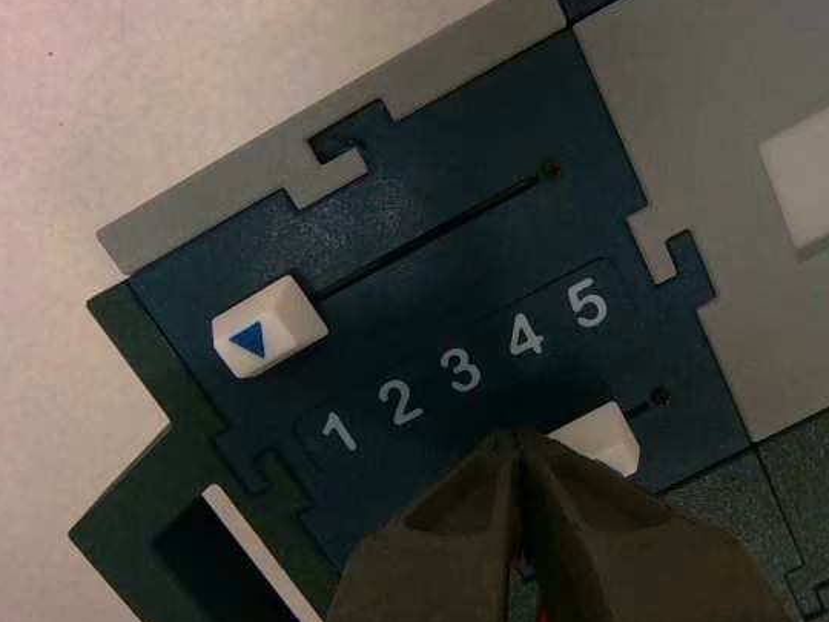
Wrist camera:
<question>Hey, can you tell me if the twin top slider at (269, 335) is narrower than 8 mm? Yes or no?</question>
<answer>no</answer>
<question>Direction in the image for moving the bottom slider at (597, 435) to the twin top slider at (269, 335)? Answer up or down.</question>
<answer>up</answer>
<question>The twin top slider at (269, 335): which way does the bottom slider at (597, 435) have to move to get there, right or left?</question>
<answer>left</answer>
